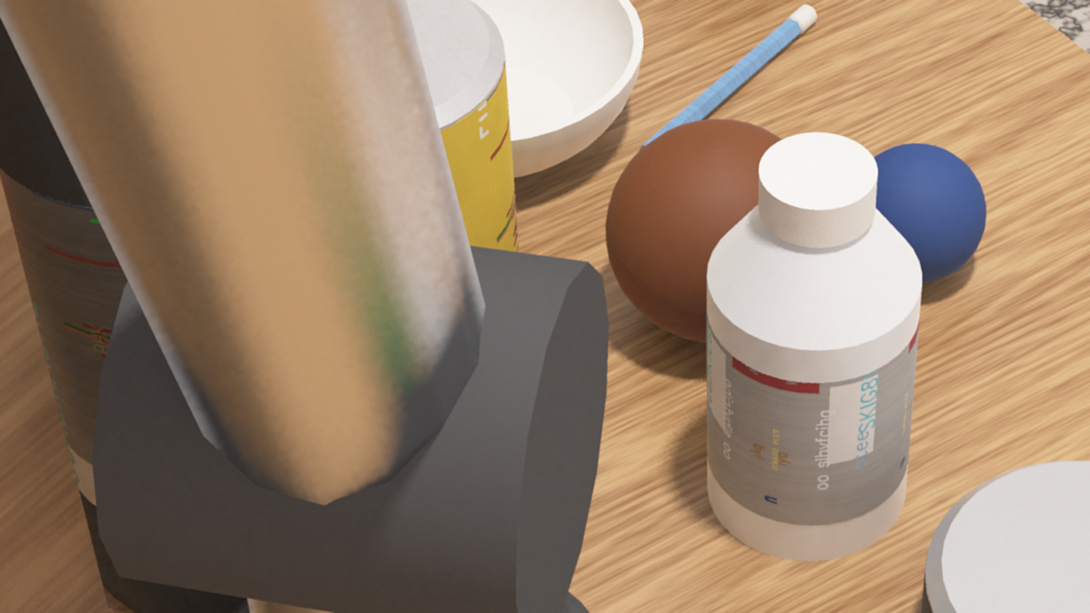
Depth estimate for the bottle at 811,357, please. Measure in cm. Number only. Answer: 66.6
Does the pencil at 743,69 fall at a range of less than 100 centimeters from the camera? Answer: Yes
Which of the ball at 931,205 and the spot at pixel 870,221 is the camera farther from? Answer: ball at 931,205
Tell me how far into the scene the spot at pixel 796,113 sits, measured from the camera. Measure in cm. Number only. Answer: 86.1
Which one is deeper in the image, the spot at pixel 744,35 or the spot at pixel 796,590? Answer: spot at pixel 744,35
Tell me the distance between the camera and the spot at pixel 581,336. Measure in cm. Number only. Answer: 56.9
